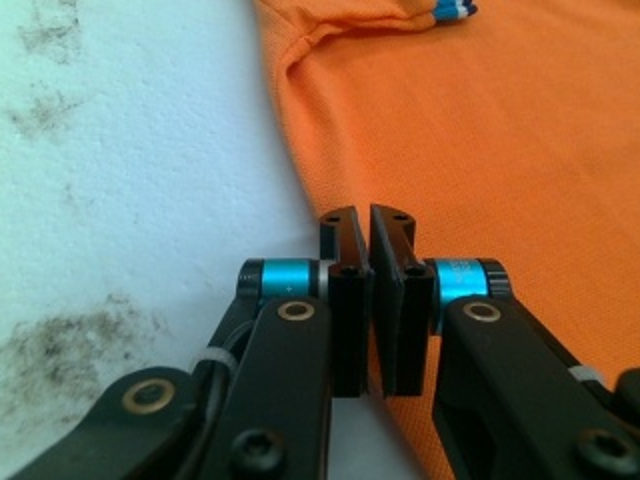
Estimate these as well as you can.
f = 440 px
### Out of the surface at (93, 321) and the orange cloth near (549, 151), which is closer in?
The surface at (93, 321)

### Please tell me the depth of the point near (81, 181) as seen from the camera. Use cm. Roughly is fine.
About 12 cm

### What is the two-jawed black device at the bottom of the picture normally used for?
It is used for gripping and picking up objects.

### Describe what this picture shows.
A black robotic gripper with blue cylindrical parts is positioned at the edge of an orange fabric item lying on a white surface with dark smudges.

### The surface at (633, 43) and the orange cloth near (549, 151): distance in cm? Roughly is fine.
About 9 cm

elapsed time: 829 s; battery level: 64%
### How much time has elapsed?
829 seconds

